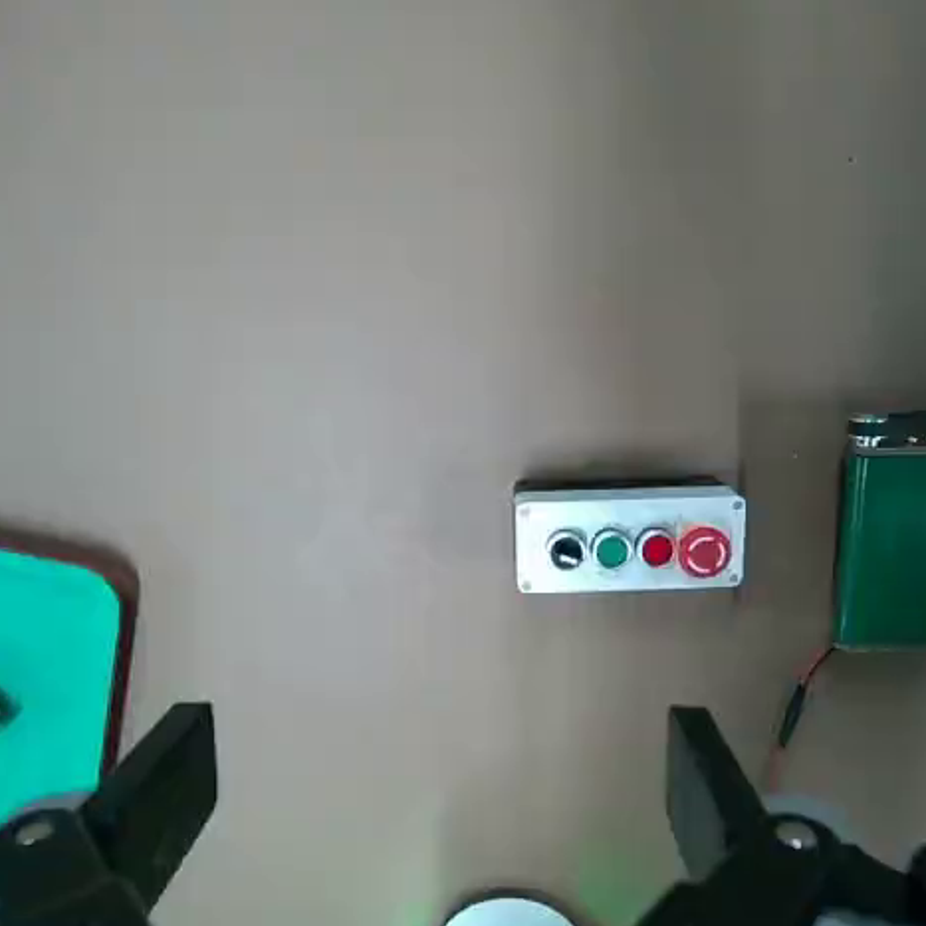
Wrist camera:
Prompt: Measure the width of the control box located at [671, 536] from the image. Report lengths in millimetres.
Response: 75 mm

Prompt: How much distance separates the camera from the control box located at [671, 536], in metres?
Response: 0.565 m

